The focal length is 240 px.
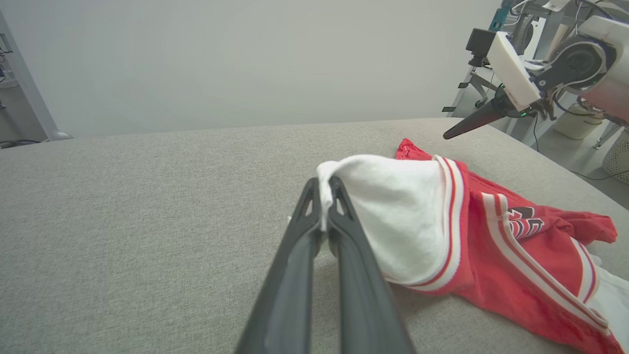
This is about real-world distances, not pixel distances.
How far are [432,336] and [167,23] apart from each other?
663mm

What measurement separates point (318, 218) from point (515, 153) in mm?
599

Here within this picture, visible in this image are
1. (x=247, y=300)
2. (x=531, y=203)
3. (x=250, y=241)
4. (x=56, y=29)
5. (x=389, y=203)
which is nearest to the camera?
(x=389, y=203)

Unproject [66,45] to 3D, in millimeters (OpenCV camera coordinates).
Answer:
(-493, -245, 450)

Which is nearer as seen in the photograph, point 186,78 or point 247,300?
point 247,300

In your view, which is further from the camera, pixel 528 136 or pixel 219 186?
pixel 528 136

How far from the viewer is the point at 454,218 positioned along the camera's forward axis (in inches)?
5.41

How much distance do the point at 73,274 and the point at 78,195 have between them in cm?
10.4

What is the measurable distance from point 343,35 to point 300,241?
2.166ft

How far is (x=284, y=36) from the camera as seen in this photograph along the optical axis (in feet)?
1.874

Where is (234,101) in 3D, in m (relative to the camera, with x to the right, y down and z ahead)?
(-0.208, -0.178, 0.628)

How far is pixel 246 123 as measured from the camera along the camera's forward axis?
67.7cm

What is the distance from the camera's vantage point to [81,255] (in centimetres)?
20.2

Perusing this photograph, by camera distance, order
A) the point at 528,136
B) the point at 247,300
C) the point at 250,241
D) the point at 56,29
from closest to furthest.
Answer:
the point at 247,300 < the point at 250,241 < the point at 56,29 < the point at 528,136

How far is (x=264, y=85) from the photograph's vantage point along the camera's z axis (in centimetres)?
62.9

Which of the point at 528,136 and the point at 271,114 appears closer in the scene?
the point at 271,114

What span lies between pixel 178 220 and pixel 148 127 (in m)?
0.474

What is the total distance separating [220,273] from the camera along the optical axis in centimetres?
20.8

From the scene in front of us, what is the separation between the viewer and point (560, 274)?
0.226 m

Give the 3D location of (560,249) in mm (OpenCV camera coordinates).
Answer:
(265, 87, 245)

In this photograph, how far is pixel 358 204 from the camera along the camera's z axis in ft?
0.352

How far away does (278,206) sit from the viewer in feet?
0.903

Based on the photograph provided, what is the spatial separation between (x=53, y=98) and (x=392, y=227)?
2.443 ft
